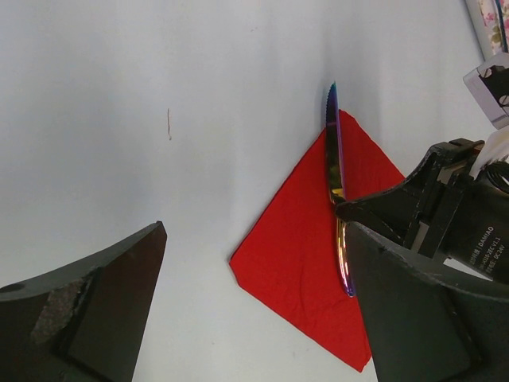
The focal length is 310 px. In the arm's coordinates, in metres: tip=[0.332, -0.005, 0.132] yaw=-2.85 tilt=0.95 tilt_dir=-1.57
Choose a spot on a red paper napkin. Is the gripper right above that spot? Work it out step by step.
Red paper napkin: pixel (283, 263)
Going straight down, the gripper lands at: (202, 216)
Error right in the image: about 0.076 m
Error up in the image: about -0.046 m
Image right, in the arm's axes = (cos(yaw), sin(yaw)) = (cos(-2.85), sin(-2.85)) = (-0.958, -0.287)
Image up, in the arm's axes = (-sin(yaw), cos(yaw)) = (0.287, -0.958)
Move = error right * image right + error up * image up = 0.076 * (-0.958, -0.287) + (-0.046) * (0.287, -0.958) = (-0.086, 0.022) m
Target = tip + move = (0.332, -0.005) + (-0.086, 0.022) = (0.246, 0.017) m
Distance to move = sqrt((-0.086)^2 + 0.022^2) = 0.089 m
Lined up (within 0.02 m)? 0.089 >= 0.02, so no
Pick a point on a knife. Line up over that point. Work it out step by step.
Knife: pixel (332, 130)
Going straight down, the gripper lands at: (202, 216)
Error right in the image: about 0.129 m
Error up in the image: about 0.080 m
Image right, in the arm's axes = (cos(yaw), sin(yaw)) = (cos(-2.85), sin(-2.85)) = (-0.958, -0.287)
Image up, in the arm's axes = (-sin(yaw), cos(yaw)) = (0.287, -0.958)
Move = error right * image right + error up * image up = 0.129 * (-0.958, -0.287) + 0.080 * (0.287, -0.958) = (-0.101, -0.114) m
Target = tip + move = (0.332, -0.005) + (-0.101, -0.114) = (0.231, -0.119) m
Distance to move = sqrt((-0.101)^2 + (-0.114)^2) = 0.152 m
Lined up already (within 0.02 m)? 0.152 >= 0.02, so no
